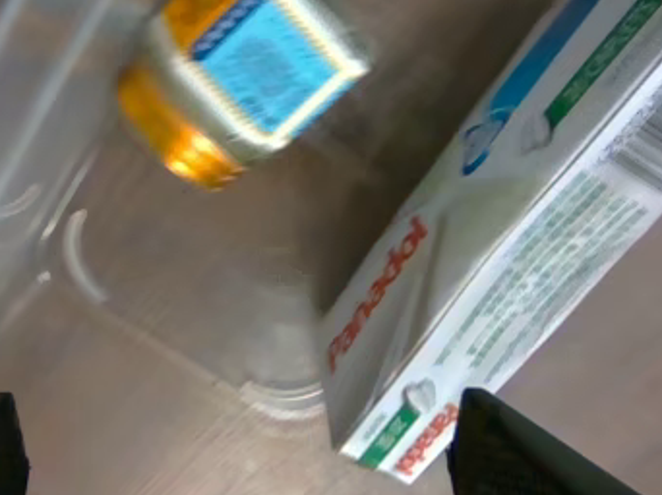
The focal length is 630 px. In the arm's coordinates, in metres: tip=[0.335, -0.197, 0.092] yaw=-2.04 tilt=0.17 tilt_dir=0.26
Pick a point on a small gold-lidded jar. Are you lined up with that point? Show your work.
Small gold-lidded jar: pixel (252, 55)
Going straight down, the gripper lands at: (278, 208)
Error right in the picture ≈ -0.003 m
Error up in the picture ≈ 0.049 m
Picture right, in the arm's axes = (cos(yaw), sin(yaw)) = (cos(-2.04), sin(-2.04)) = (-0.452, -0.892)
Picture up, in the arm's axes = (-sin(yaw), cos(yaw)) = (0.892, -0.452)
Move = error right × picture right + error up × picture up = -0.003 × (-0.452, -0.892) + 0.049 × (0.892, -0.452) = (0.045, -0.019) m
New position = tip + move = (0.335, -0.197) + (0.045, -0.019) = (0.380, -0.216) m
Distance to move = √(0.045² + (-0.019)²) = 0.049 m
Lined up (within 0.02 m)? 0.049 ≥ 0.02, so no
